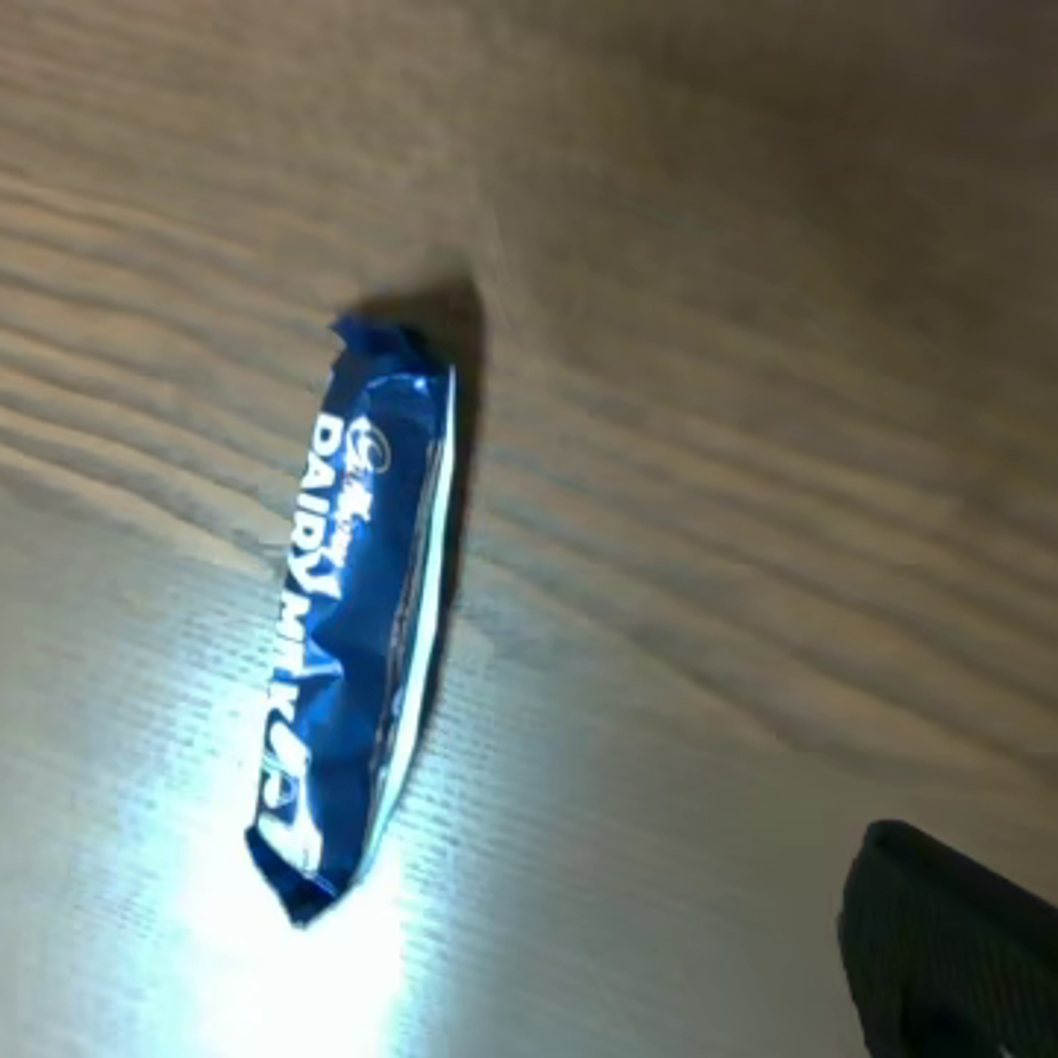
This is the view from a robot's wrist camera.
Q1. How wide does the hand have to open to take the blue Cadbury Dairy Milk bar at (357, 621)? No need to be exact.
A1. Somewhere near 4 centimeters.

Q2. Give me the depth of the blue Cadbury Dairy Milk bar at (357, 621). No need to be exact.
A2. 22 centimeters, roughly.

